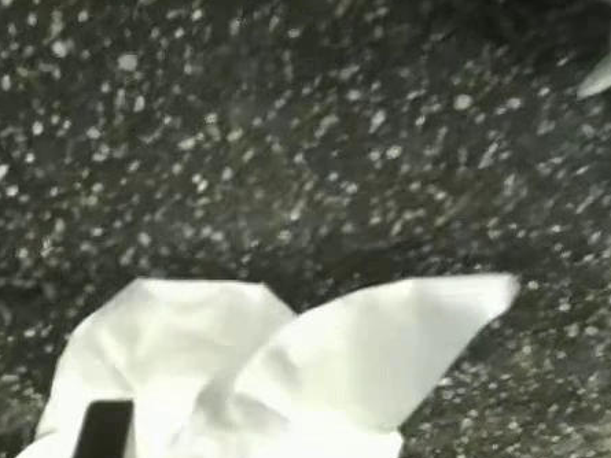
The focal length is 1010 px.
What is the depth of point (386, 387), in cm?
23.2
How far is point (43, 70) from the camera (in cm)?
18.9
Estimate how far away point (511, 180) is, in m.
0.215
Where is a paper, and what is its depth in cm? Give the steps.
Position in the image: (278, 391)
Edge pixels: (96, 311), (396, 457)
Size in pixels = sqrt((396 - 96)**2 + (457 - 311)**2) = 334 px
Real size ~ 7.9 cm
Depth = focal length * real size / size in pixels = 1010 * 7.9 / 334 = 23.9 cm
